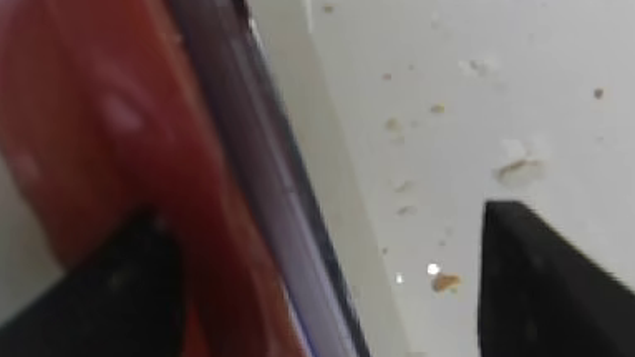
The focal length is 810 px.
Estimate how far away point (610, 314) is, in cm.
8.4
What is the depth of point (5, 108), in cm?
10.8
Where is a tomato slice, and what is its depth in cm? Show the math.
Pixel: (120, 37)
Opposite edges: (124, 165), (213, 129)
Size in pixels = √((213 − 124)² + (165 − 129)²) = 96 px
Physical size ≈ 1.2 cm
Depth = focal length × physical size / size in pixels = 810 × 1.2 / 96 = 10.1 cm
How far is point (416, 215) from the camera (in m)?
0.19
